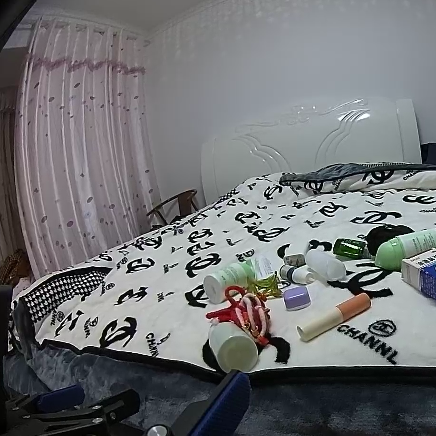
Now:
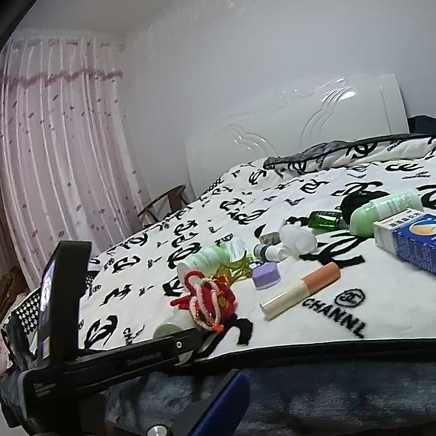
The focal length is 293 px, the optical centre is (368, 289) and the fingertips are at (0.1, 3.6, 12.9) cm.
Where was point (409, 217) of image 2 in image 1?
[434, 257]
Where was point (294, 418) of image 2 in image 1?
[331, 431]
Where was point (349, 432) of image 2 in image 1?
out of view
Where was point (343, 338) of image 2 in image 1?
[379, 363]
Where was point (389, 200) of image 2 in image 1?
[414, 237]
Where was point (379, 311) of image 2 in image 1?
[410, 341]
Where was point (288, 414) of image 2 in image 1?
[327, 428]
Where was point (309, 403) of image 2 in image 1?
[347, 419]
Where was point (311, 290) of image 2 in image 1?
[345, 317]
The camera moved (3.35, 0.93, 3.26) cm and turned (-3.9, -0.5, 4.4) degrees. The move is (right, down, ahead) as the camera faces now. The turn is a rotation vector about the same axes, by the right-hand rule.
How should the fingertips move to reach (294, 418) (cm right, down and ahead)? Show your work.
Same point in image 1: (331, 431)
Lens distortion: too large to triangulate
Depth by eye ≈ 18.9 cm
Right of the camera ≈ -5.3 cm
Down from the camera ≈ 9.1 cm
From the fingertips = (right, down, depth) − fingertips = (-5.3, 9.1, 18.9) − (0.1, 3.6, 12.9) = (-5.4, 5.5, 6.0) cm
If I closed now, would that point be between the fingertips? no
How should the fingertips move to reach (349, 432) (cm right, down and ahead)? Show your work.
Same point in image 1: out of view, so can't triangulate
Depth by eye ≈ 19.1 cm
Right of the camera ≈ -1.3 cm
Down from the camera ≈ 10.1 cm
From the fingertips = (right, down, depth) − fingertips = (-1.3, 10.1, 19.1) − (0.1, 3.6, 12.9) = (-1.4, 6.5, 6.2) cm
If I closed now, would that point be between the fingertips? no
